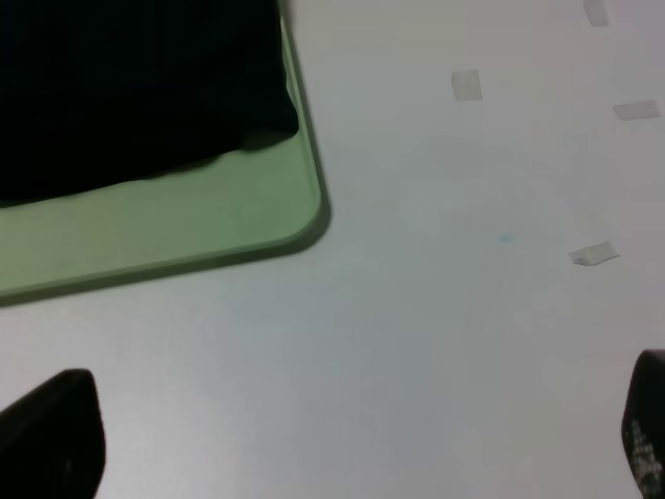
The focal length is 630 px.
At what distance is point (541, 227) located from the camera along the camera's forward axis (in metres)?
0.411

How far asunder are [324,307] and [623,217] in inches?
7.93

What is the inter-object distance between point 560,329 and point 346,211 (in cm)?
15.3

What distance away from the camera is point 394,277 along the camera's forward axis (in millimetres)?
398

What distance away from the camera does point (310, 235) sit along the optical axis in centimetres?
41.7

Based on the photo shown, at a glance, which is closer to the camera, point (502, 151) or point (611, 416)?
point (611, 416)

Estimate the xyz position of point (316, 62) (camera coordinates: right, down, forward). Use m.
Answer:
(-0.012, -0.144, 0.499)

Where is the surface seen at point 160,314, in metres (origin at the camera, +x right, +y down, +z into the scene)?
(-0.106, 0.042, 0.394)

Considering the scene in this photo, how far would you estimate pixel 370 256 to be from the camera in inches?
16.00

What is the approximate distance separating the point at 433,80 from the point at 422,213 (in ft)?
0.398

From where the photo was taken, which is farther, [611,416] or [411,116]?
[411,116]

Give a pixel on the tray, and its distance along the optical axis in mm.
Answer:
(196,225), 422 mm

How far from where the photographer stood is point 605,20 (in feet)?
1.654

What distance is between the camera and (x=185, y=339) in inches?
15.12

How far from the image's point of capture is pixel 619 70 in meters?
0.476

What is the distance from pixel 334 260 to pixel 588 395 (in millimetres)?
167

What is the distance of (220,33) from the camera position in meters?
0.464
